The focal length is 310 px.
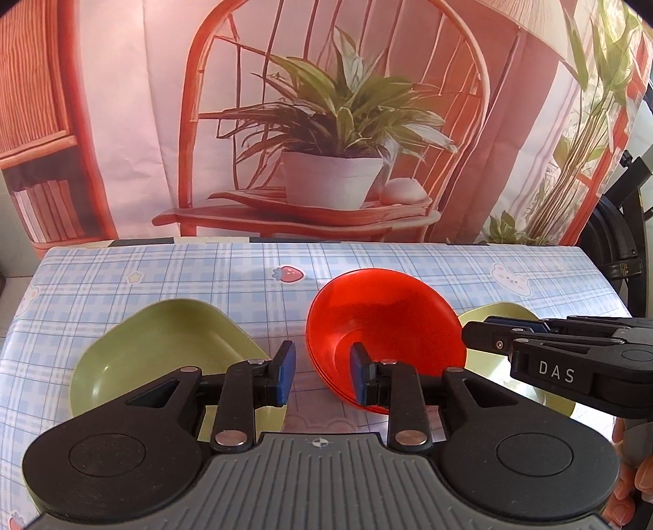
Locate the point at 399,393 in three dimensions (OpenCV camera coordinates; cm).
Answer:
(2.2, 3.3, 8.0)

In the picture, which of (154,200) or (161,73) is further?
(154,200)

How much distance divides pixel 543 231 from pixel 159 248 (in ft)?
2.54

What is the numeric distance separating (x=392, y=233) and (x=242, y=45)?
0.38 meters

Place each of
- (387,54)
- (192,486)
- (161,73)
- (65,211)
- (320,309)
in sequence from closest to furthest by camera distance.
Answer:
(192,486)
(320,309)
(161,73)
(387,54)
(65,211)

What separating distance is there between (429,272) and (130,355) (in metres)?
0.32

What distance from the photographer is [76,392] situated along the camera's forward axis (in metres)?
0.16

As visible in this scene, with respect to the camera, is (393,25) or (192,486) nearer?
(192,486)

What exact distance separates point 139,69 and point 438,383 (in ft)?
1.30

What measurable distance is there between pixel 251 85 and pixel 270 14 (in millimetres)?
90

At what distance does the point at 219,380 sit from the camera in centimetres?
9.3

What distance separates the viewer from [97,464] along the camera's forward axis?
0.135 ft

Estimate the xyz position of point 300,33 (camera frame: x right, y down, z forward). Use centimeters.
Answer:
(-2.1, -26.5, 25.6)

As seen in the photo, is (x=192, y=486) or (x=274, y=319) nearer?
(x=192, y=486)

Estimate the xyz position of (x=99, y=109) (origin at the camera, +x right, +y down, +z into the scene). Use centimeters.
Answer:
(-26.9, -20.3, 25.7)

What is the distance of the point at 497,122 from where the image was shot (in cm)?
37.8

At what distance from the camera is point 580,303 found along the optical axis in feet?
1.15

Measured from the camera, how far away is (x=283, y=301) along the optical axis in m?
0.29

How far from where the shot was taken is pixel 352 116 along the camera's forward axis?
347 millimetres

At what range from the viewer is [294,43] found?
26.4 centimetres

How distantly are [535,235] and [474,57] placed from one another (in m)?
0.47

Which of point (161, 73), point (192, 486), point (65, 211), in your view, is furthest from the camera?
point (65, 211)

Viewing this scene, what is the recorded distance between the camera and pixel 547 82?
315 mm
